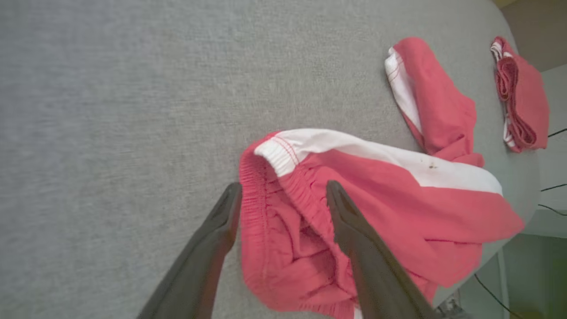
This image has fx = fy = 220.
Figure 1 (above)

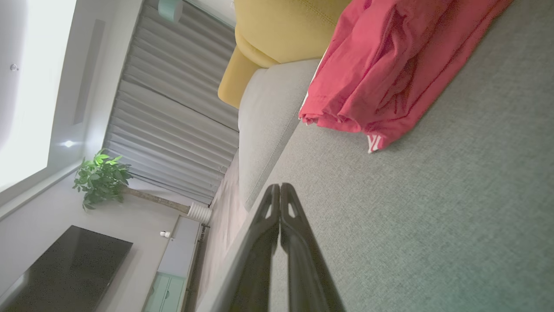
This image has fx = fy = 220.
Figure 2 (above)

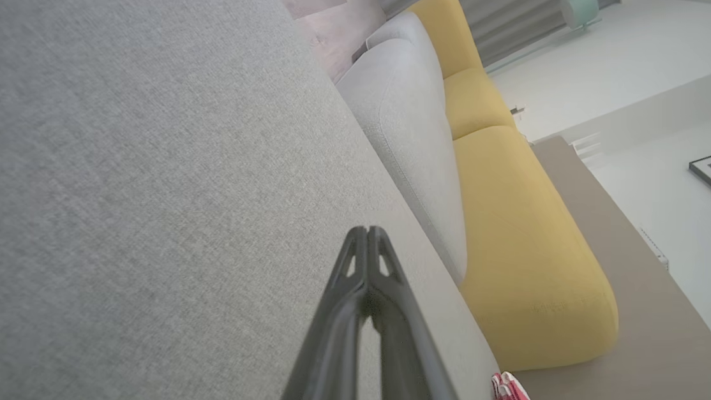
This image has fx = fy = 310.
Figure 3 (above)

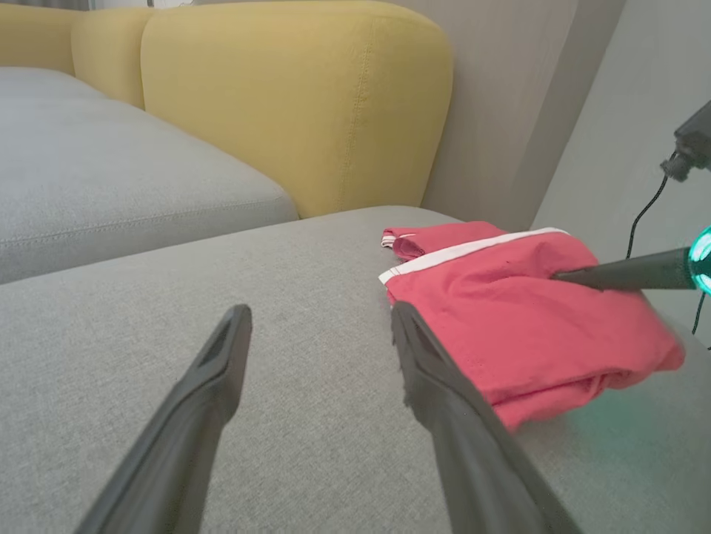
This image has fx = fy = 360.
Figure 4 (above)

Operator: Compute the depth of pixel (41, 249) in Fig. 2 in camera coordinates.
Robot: 211.4 centimeters.
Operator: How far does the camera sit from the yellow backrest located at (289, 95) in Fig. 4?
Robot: 74.4 centimeters.
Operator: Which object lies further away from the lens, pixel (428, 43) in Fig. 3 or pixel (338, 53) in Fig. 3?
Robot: Pixel (428, 43) in Fig. 3.
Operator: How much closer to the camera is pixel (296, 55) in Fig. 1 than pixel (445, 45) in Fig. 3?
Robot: 247.3 centimeters.
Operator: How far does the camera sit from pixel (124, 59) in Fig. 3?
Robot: 15.5 centimeters.
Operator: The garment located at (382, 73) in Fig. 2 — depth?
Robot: 16.2 centimeters.
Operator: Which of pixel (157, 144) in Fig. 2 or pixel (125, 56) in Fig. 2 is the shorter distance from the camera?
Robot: Pixel (125, 56) in Fig. 2.
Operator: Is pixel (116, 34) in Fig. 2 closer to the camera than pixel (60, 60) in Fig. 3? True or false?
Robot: False.
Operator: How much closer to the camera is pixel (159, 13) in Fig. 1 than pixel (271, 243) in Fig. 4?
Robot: 30.4 centimeters.
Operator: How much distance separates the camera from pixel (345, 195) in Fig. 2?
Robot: 20.9 centimeters.
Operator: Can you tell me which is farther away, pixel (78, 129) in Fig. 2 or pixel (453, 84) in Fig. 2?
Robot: Pixel (78, 129) in Fig. 2.
